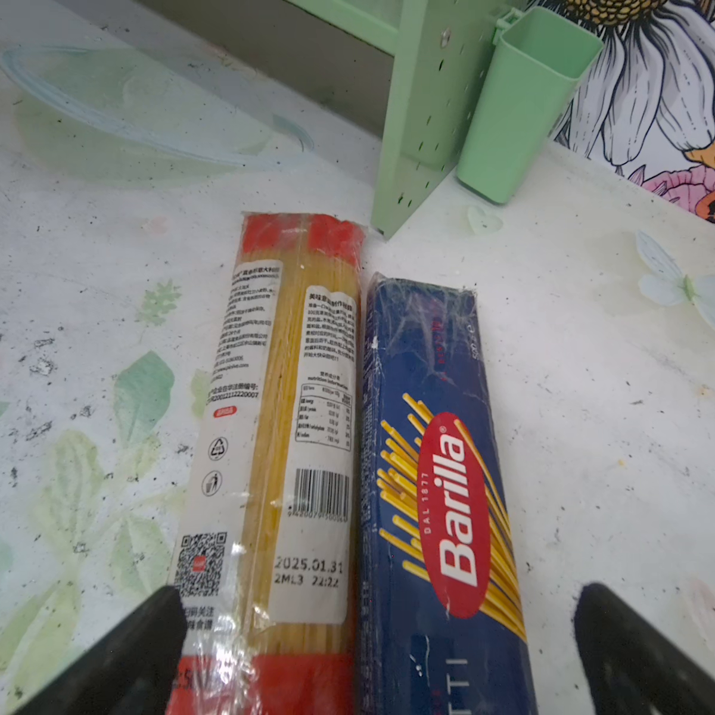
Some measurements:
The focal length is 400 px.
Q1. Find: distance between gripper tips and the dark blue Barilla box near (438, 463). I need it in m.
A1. 0.098 m.

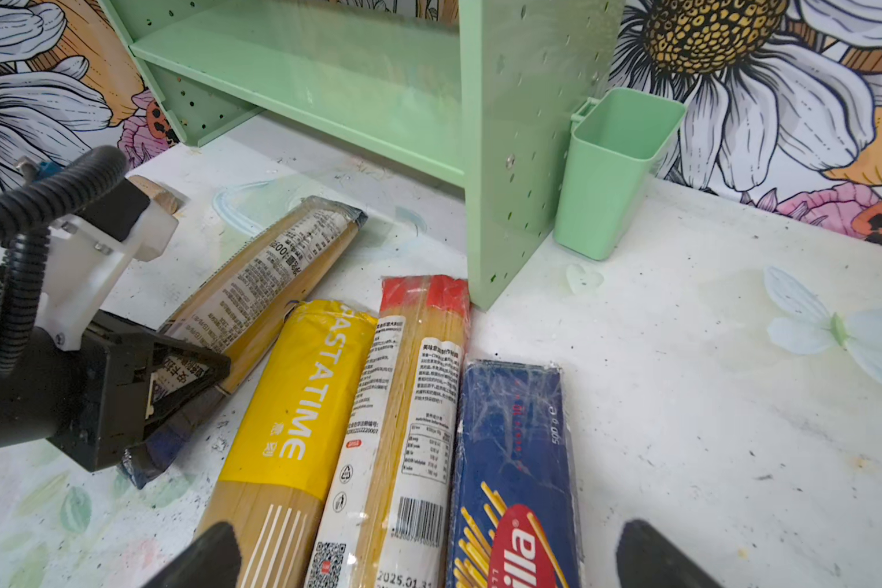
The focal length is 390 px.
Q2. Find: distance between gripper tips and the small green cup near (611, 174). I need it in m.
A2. 0.280 m.

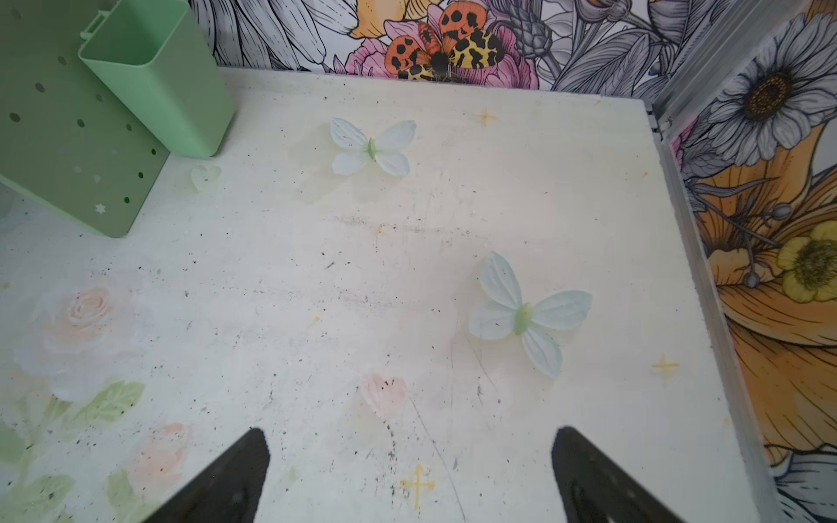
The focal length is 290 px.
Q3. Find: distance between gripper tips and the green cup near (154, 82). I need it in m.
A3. 0.331 m.

